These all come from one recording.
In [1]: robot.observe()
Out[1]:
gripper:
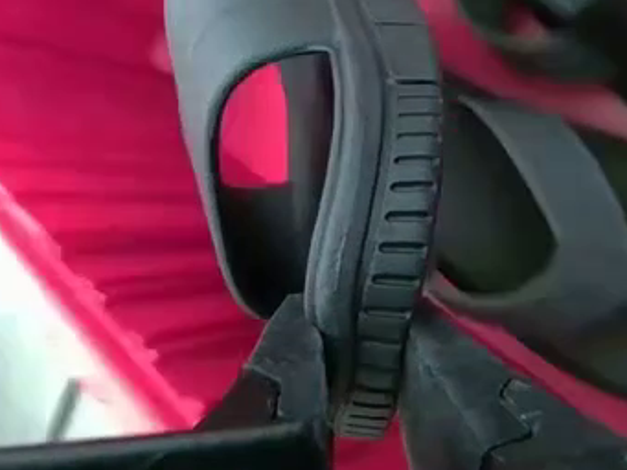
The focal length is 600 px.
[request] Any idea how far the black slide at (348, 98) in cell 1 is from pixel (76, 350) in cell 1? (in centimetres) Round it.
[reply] I get 15 centimeters.
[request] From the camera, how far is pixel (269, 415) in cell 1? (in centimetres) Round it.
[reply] The camera is 6 centimeters from pixel (269, 415) in cell 1.
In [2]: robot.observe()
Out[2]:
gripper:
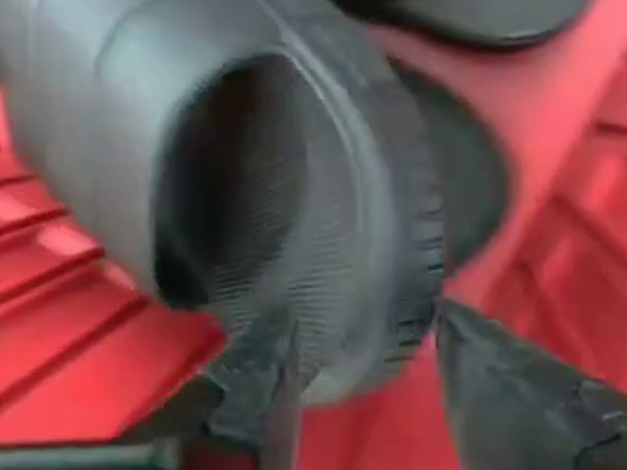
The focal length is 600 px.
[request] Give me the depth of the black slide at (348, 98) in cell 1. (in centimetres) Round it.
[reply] That's 9 centimeters.
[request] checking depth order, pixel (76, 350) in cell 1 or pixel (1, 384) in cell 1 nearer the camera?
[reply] Pixel (76, 350) in cell 1 is nearer.
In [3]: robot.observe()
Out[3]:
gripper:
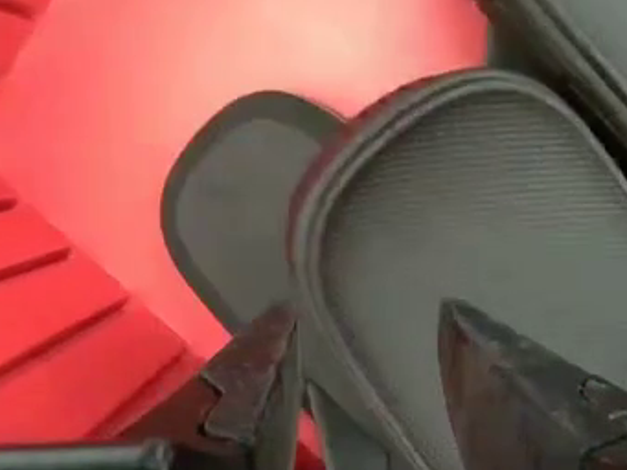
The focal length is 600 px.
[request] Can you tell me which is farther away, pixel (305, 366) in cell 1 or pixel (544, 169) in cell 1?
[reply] Pixel (544, 169) in cell 1 sits farther back.
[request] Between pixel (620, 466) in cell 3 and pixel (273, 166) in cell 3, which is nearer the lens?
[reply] Closer: pixel (620, 466) in cell 3
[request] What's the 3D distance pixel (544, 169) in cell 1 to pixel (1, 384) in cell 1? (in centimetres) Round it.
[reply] roughly 292 centimeters
